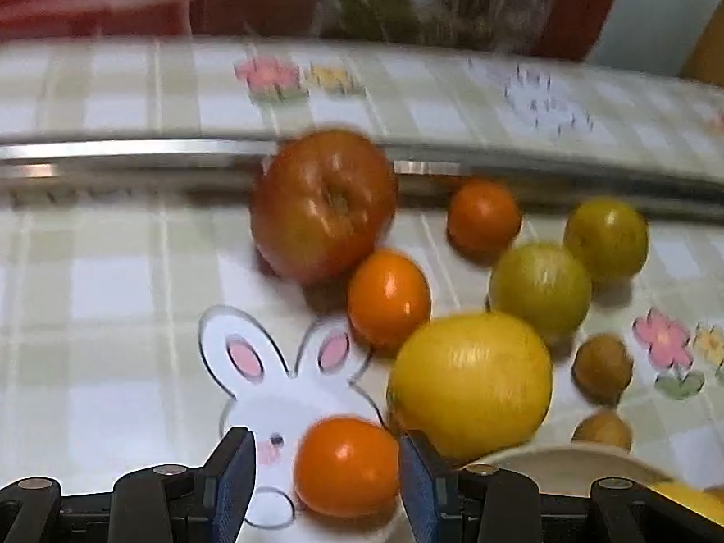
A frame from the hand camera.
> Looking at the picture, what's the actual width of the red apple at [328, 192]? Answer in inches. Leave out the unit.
2.1
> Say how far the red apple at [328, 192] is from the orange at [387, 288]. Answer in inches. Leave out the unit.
1.7
